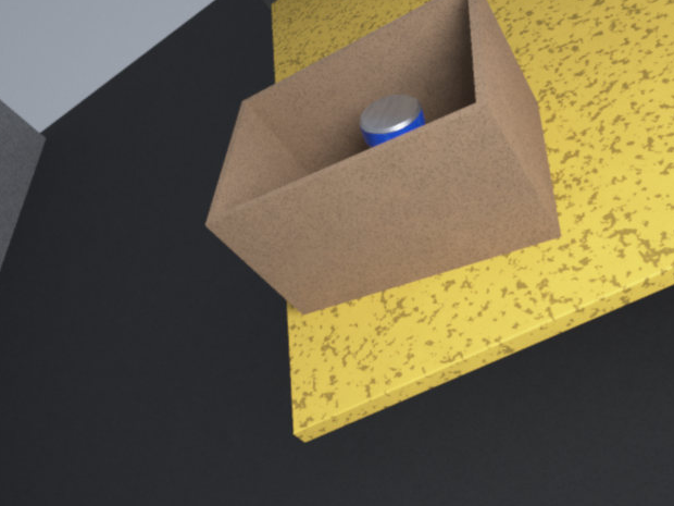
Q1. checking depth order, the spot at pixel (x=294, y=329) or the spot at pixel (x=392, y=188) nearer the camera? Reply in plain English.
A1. The closer one is the spot at pixel (x=392, y=188).

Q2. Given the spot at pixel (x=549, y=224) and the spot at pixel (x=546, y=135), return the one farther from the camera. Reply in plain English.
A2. Looks like the spot at pixel (x=546, y=135).

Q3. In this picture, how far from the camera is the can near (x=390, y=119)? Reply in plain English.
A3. The can near (x=390, y=119) sits about 852 millimeters away.

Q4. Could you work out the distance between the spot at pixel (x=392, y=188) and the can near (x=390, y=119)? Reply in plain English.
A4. roughly 148 millimeters

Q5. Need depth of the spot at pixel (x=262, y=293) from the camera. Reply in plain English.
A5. Roughly 2498 millimeters.

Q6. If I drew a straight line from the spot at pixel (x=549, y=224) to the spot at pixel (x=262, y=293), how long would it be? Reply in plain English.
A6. Somewhere around 1822 millimeters.

